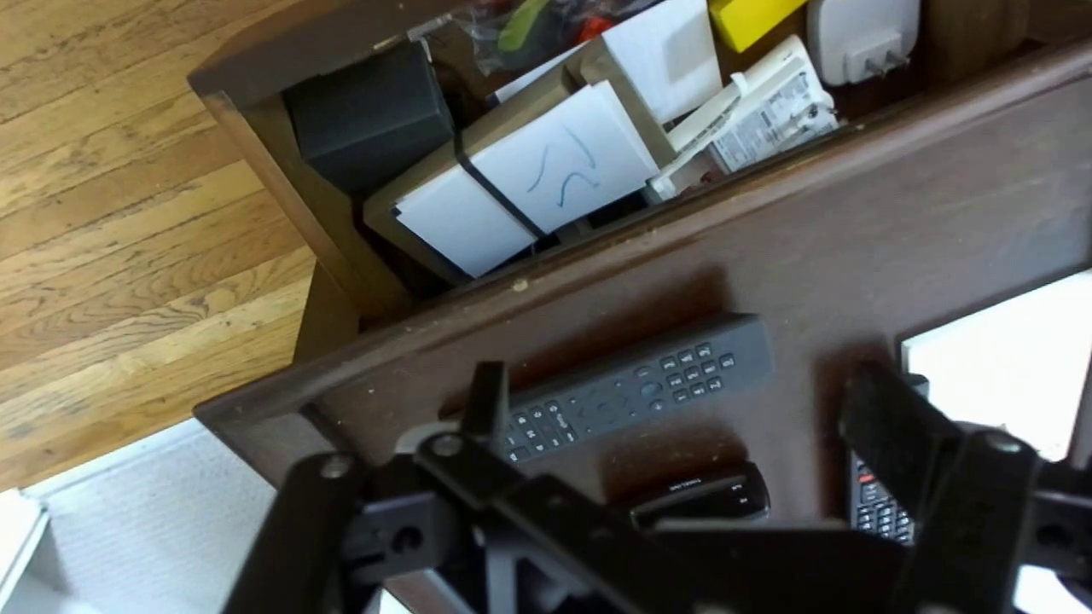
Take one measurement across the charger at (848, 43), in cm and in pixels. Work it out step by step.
Real size ≈ 6.3 cm
Endpoints: (809, 43), (915, 43)
Size in pixels = 915 − 809 = 106 px
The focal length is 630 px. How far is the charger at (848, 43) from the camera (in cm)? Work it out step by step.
Depth = focal length × real size ÷ size in pixels = 630 × 6.3 ÷ 106 = 37.4 cm
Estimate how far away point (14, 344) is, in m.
1.011
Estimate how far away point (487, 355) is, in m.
0.329
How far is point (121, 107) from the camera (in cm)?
83.8
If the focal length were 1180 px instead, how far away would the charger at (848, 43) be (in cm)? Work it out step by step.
Depth = focal length × real size ÷ size in pixels = 1180 × 6.3 ÷ 106 = 70.1 cm
